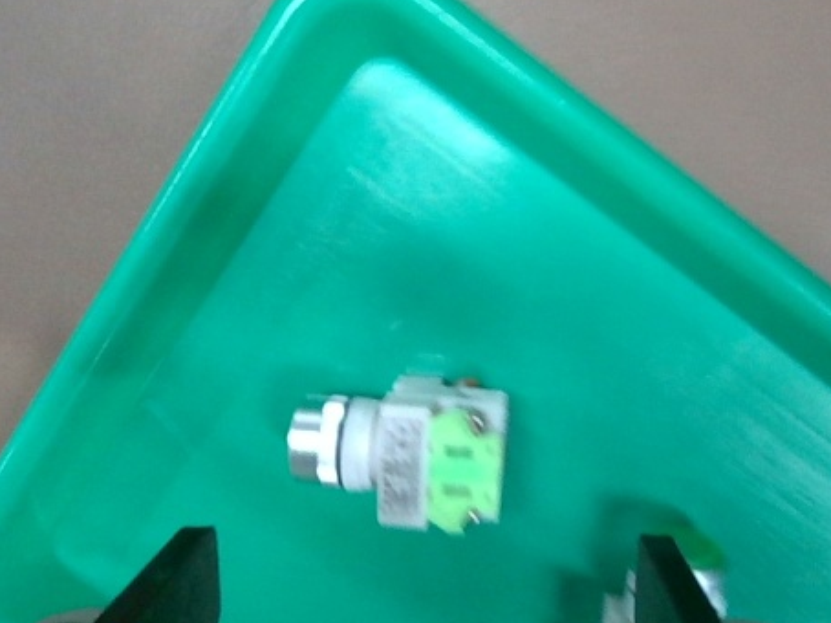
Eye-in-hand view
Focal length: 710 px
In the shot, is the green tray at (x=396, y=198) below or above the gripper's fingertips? Above.
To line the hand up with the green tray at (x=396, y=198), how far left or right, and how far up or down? 1.3cm to the left / 9.0cm up.
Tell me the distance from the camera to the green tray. 21.4cm.
